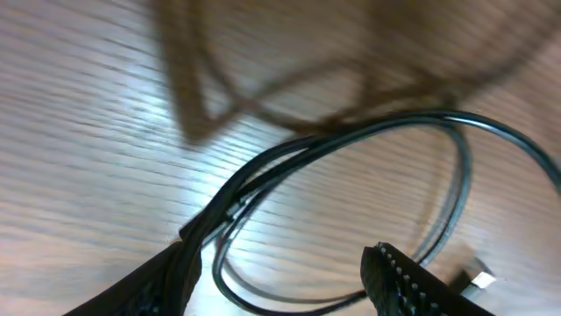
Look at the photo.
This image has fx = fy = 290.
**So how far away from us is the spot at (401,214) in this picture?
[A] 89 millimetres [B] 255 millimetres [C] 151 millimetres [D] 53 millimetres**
[C] 151 millimetres

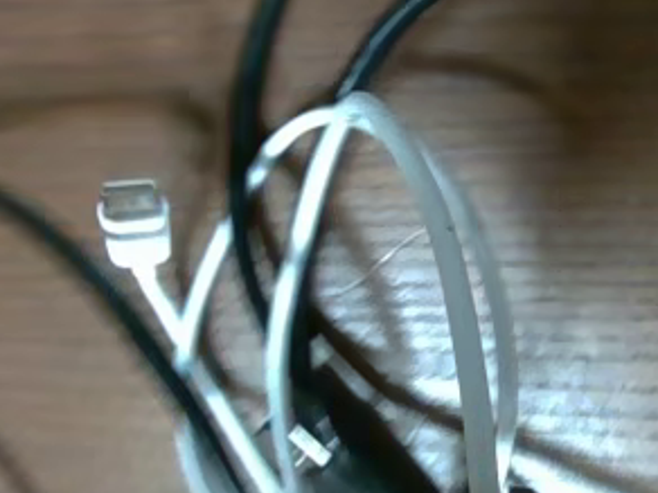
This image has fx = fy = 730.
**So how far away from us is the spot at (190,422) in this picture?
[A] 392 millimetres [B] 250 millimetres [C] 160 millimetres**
[C] 160 millimetres

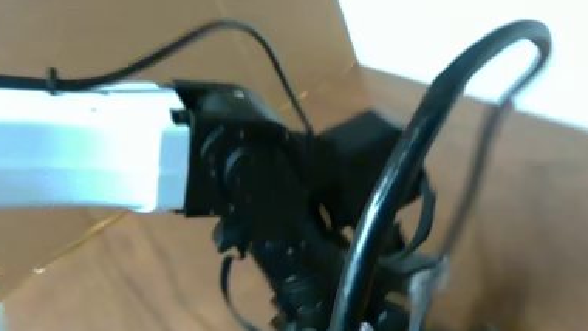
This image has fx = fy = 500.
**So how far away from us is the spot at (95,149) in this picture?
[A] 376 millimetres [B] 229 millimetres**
[B] 229 millimetres

